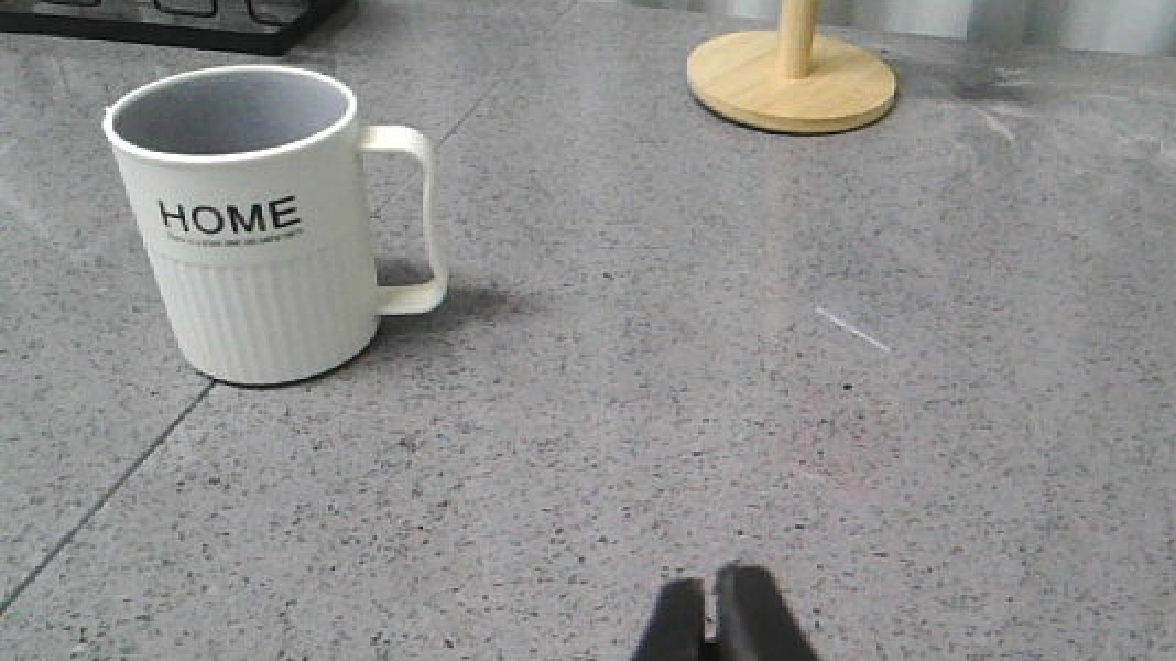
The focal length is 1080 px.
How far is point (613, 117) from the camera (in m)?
0.62
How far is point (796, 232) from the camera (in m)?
0.53
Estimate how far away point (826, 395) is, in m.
0.42
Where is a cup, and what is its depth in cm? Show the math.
Location: (236, 212)
Opposite edges: (243, 67), (343, 359)
Size in the image = √((343 - 243)² + (359 - 67)²) = 309 px
True size ≈ 11.5 cm
Depth = focal length × true size / size in the image = 1080 × 11.5 / 309 = 40.2 cm
